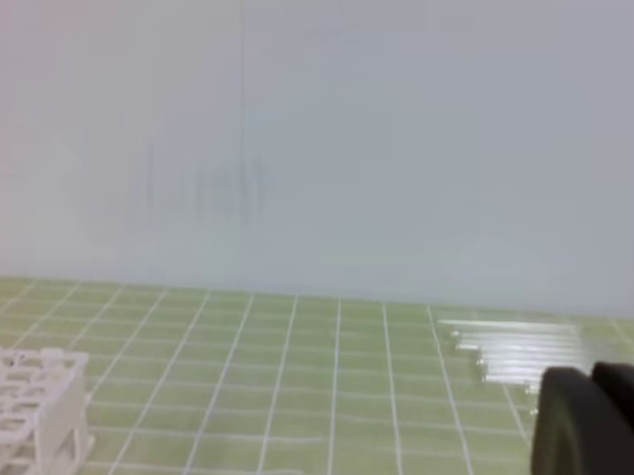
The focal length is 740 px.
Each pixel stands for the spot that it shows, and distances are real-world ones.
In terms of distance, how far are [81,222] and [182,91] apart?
185 mm

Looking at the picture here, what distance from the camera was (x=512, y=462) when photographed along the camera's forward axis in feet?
1.655

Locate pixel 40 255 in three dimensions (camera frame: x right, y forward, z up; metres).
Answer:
(-0.307, 0.820, -0.020)

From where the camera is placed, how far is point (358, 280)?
805 mm

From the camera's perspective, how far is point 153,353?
0.642 metres

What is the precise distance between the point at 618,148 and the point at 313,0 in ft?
1.105

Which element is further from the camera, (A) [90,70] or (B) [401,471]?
(A) [90,70]

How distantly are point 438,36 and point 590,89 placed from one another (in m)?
0.159

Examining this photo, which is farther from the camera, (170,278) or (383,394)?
(170,278)

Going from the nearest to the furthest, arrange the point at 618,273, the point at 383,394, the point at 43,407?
1. the point at 43,407
2. the point at 383,394
3. the point at 618,273

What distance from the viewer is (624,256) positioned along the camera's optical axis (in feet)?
2.569

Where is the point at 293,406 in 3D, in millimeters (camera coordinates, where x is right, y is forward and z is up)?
(-18, 563, -130)

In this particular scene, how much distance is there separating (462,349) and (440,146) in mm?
210

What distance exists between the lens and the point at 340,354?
660 mm

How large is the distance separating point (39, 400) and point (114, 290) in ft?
1.241

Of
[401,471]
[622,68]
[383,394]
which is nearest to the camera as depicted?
[401,471]

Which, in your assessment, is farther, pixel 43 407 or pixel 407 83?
pixel 407 83

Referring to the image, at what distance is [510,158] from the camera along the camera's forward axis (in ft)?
2.489

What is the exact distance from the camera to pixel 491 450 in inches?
20.37

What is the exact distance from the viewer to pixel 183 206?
79.1 cm

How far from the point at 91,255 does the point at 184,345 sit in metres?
0.218

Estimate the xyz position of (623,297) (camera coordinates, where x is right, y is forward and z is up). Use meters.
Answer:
(0.328, 0.796, -0.064)

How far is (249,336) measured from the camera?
2.259ft
